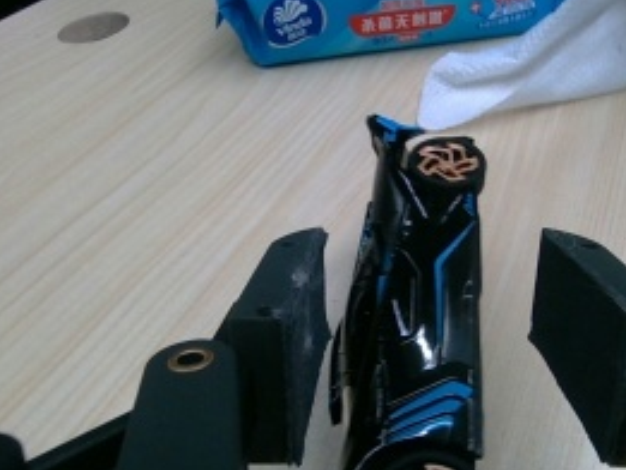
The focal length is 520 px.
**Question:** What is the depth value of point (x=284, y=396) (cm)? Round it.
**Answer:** About 7 centimetres

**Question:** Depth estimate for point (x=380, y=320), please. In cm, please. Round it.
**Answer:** About 9 centimetres

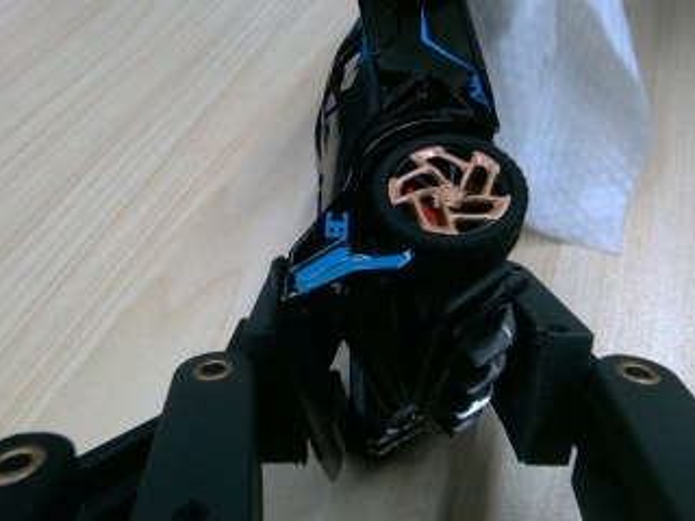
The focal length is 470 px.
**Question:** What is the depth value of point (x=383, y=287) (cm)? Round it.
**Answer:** About 7 centimetres

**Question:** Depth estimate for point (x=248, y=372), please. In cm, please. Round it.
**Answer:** About 7 centimetres

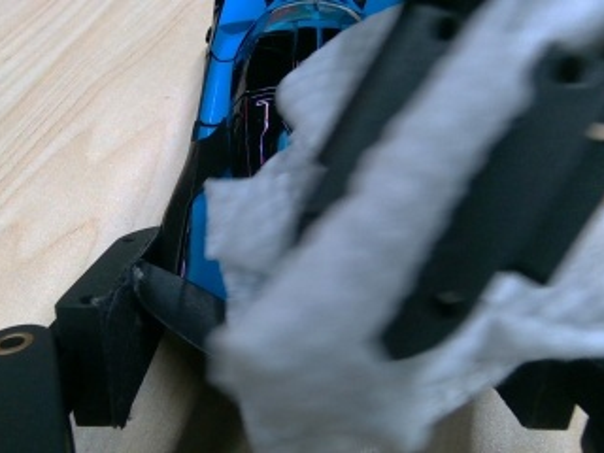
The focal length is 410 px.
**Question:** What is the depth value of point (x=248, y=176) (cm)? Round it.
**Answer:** About 9 centimetres

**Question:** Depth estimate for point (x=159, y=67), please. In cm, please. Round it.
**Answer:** About 15 centimetres

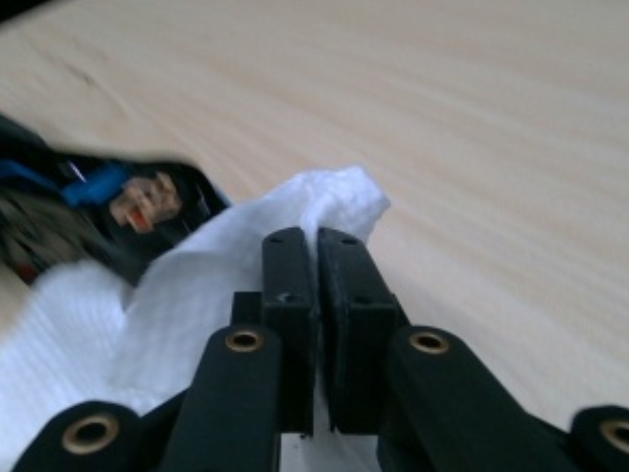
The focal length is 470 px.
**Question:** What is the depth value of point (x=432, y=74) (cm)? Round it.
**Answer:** About 25 centimetres

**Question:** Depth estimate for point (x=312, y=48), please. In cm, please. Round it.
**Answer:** About 29 centimetres

